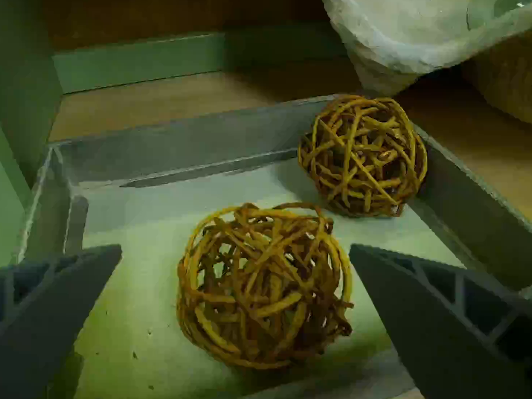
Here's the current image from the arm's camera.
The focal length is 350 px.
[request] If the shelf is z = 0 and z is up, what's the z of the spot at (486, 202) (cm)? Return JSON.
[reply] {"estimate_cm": 4.3}
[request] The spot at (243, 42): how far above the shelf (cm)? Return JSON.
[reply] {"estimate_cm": 2.7}
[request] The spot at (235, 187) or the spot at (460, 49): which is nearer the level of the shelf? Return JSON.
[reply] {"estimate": "spot at (235, 187)"}
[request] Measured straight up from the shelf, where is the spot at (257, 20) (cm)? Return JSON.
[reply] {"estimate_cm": 5.2}
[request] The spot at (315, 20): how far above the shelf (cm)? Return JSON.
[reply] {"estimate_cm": 4.6}
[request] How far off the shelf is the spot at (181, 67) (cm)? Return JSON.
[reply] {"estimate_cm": 0.0}
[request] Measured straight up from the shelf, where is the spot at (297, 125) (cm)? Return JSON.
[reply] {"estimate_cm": 2.6}
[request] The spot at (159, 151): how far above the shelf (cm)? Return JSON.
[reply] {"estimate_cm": 2.2}
